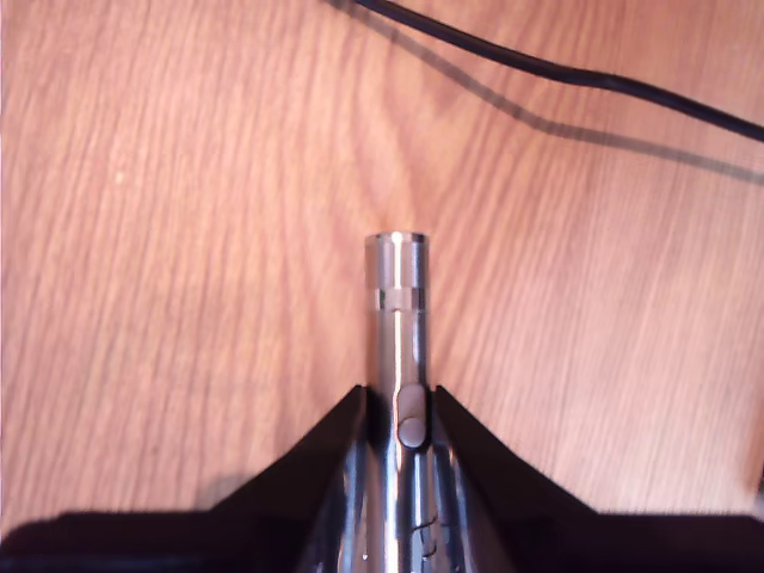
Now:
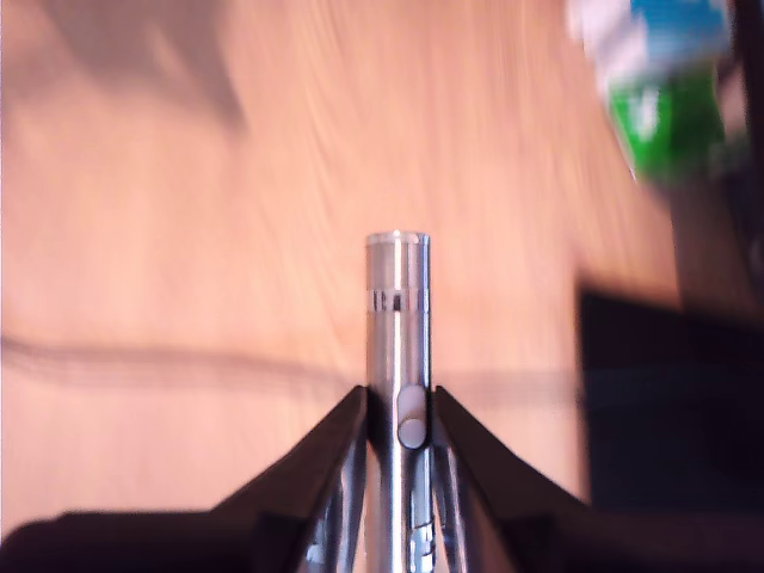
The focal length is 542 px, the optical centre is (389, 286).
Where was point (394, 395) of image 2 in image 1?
moved
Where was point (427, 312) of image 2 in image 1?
moved
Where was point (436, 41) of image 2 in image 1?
out of view
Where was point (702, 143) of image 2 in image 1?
out of view
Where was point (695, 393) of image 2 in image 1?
out of view
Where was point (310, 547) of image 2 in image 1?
on the gripper
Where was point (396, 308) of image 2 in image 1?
moved
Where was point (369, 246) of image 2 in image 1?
moved
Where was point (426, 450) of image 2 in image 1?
moved
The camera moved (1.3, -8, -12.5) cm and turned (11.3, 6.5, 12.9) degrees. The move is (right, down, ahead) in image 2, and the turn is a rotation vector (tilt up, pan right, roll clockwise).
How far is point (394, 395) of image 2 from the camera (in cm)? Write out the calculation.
Same point in image 1: it moved, so can't triangulate
Estimated depth ≈ 12.4 cm
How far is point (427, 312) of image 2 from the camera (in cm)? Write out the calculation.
Same point in image 1: it moved, so can't triangulate
Estimated depth ≈ 13.3 cm
